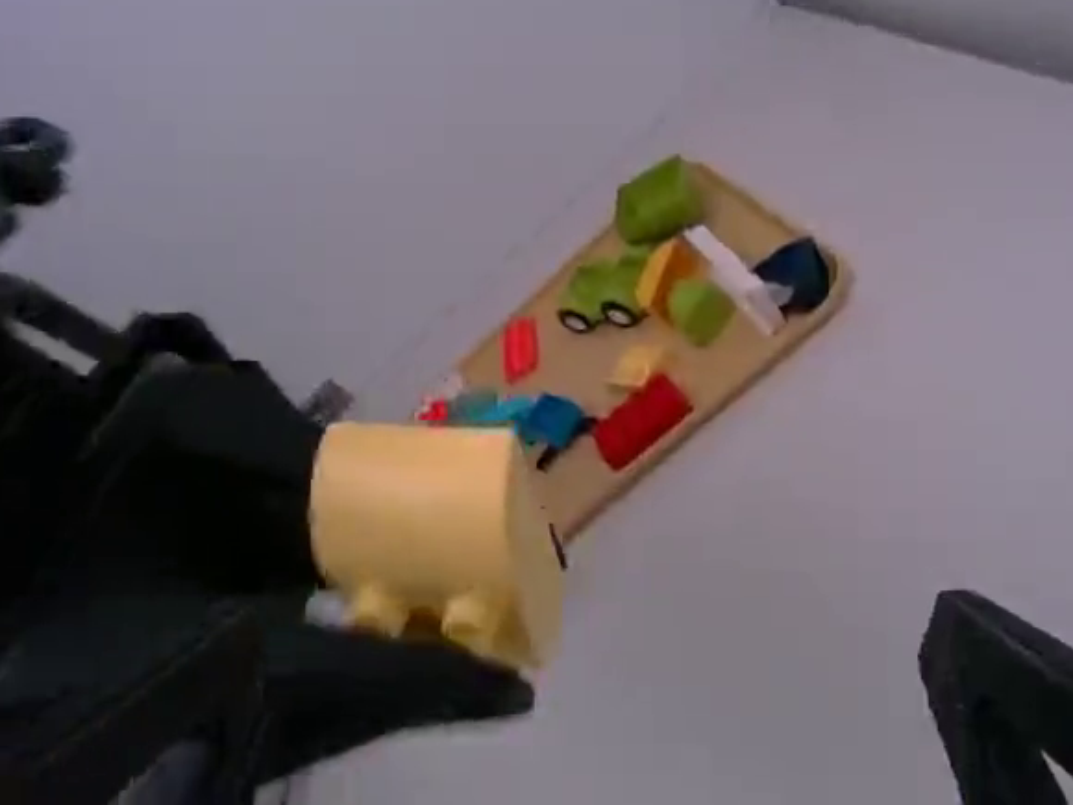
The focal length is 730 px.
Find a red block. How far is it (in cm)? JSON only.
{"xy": [655, 408], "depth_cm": 46.3}
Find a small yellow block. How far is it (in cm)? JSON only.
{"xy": [639, 361], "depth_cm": 50.2}
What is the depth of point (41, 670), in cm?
11.2
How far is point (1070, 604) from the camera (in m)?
0.278
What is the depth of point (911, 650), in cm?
30.5
